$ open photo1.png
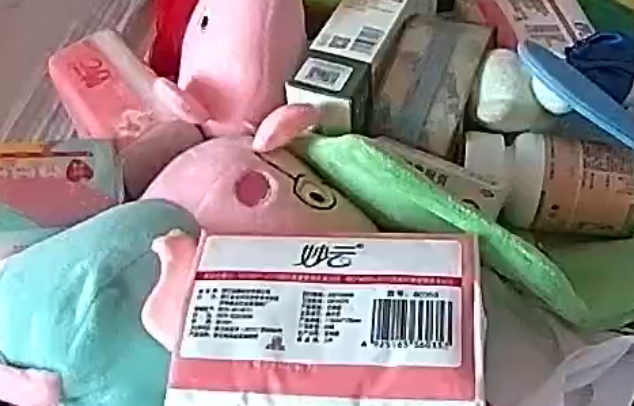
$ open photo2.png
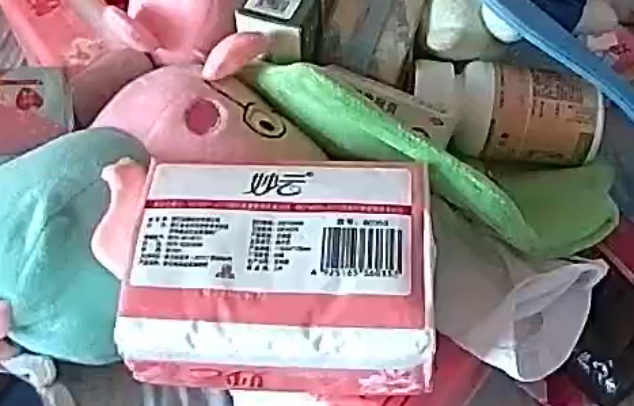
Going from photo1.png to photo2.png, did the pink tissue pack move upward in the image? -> yes
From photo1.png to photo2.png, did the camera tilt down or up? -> down
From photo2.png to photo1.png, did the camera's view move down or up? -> up
